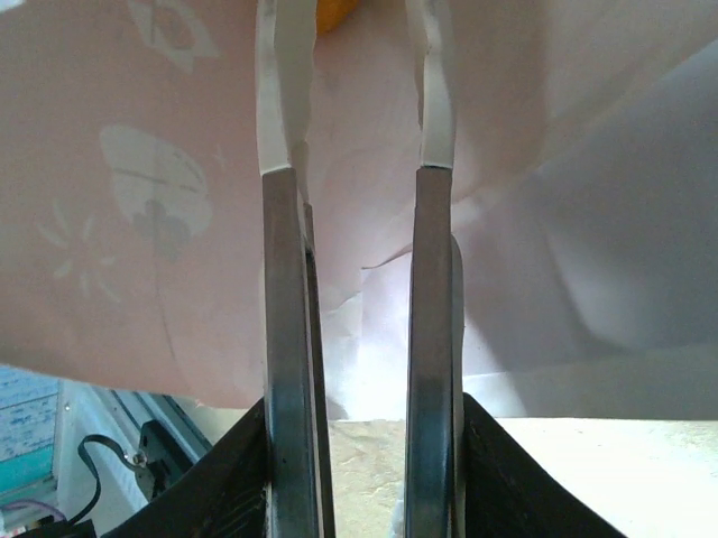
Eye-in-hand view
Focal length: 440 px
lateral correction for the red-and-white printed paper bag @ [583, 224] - right
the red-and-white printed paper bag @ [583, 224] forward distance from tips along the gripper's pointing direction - 0.07 meters
